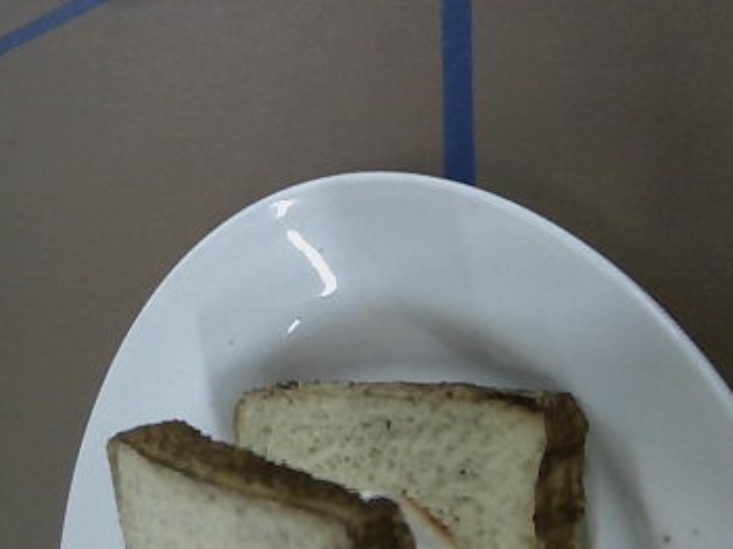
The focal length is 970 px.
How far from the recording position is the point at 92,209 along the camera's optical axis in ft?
1.281

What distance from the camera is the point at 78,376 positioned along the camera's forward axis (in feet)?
1.248

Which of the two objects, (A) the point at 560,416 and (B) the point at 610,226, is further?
(B) the point at 610,226

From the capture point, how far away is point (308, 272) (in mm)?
266

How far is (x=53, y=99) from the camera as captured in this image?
423 millimetres

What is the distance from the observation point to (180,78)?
0.363 metres

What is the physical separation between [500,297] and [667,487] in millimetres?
53

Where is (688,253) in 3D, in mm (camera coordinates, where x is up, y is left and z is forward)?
(5, -73, 229)

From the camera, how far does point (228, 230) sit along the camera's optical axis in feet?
0.908

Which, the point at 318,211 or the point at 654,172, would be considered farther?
the point at 318,211

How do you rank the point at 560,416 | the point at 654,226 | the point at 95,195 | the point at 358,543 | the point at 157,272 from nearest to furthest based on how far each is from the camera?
the point at 358,543 < the point at 560,416 < the point at 654,226 < the point at 157,272 < the point at 95,195

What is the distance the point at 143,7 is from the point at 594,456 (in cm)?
26.6

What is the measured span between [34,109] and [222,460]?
29.9cm

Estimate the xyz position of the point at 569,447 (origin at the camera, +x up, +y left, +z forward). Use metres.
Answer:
(-0.036, -0.042, 0.215)

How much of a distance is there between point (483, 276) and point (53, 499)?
0.231 meters

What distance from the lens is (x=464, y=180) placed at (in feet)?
0.891

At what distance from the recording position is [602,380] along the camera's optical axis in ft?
0.688

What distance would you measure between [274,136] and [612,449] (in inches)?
6.36

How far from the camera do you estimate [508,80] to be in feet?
0.873

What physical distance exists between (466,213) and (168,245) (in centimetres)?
16.1

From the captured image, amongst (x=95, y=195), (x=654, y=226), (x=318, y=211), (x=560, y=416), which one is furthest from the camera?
(x=95, y=195)

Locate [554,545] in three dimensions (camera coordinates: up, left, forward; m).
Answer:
(-0.056, -0.039, 0.213)

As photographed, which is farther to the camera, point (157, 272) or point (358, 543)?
point (157, 272)
